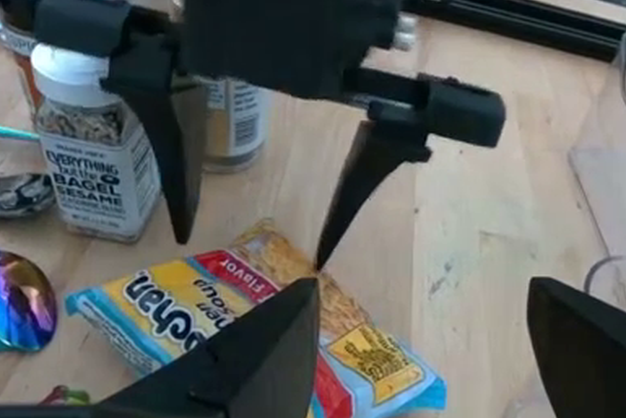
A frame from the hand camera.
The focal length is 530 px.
Input: Give the two-axis move, ignoring depth, that centers the gripper on the beef ramen packet at pixel (210, 300). No need to be exact. Use a full sentence.
Output: In its own frame, the gripper should go toward the beef ramen packet at pixel (210, 300) by 0.08m to the left and 0.07m down.
Input: How far does the hand have to reach forward to get level with the beef ramen packet at pixel (210, 300)? No need to be exact. Use a full sentence.
Output: Ignoring sideways offset, the beef ramen packet at pixel (210, 300) is ahead of the fingertips along the approach axis by 0.11m.
